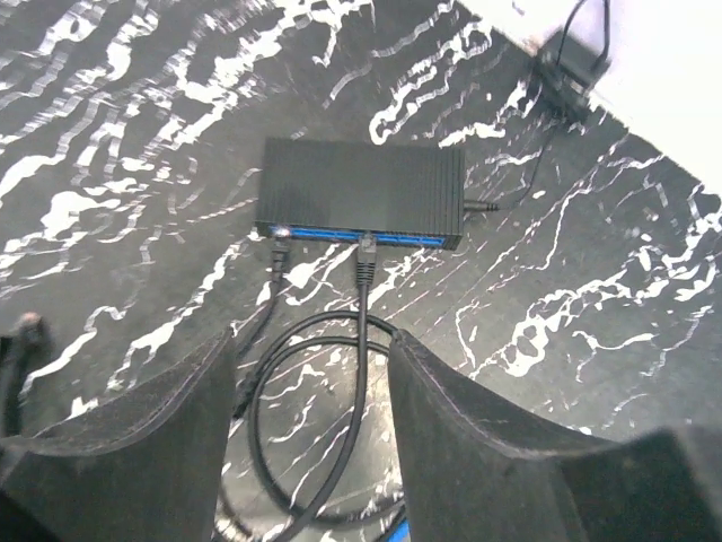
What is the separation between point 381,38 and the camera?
1.310 ft

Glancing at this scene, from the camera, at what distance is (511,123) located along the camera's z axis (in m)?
0.380

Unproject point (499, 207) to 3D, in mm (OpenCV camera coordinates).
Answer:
(98, -46, 361)

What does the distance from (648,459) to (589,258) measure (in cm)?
34.1

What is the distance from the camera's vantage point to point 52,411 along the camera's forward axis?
1.026ft

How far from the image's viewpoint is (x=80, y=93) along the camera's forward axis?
38.0cm

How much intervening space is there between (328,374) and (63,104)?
30.5cm

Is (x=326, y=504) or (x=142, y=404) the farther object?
(x=326, y=504)

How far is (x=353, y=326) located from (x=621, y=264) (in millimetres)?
189

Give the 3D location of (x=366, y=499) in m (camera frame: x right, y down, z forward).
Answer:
(0.003, 0.143, 0.305)

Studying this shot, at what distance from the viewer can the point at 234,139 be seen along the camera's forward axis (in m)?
0.372

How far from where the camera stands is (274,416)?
317 mm

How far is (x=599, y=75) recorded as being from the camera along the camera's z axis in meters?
0.385

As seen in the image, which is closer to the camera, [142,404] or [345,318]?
[142,404]

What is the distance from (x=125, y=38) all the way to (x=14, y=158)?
5.32 inches

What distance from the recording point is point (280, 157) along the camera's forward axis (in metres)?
0.348

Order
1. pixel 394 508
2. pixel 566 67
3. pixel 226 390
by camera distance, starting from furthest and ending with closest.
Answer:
pixel 566 67, pixel 394 508, pixel 226 390

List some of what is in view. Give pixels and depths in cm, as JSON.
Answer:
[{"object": "black switch", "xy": [360, 190], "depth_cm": 34.0}]
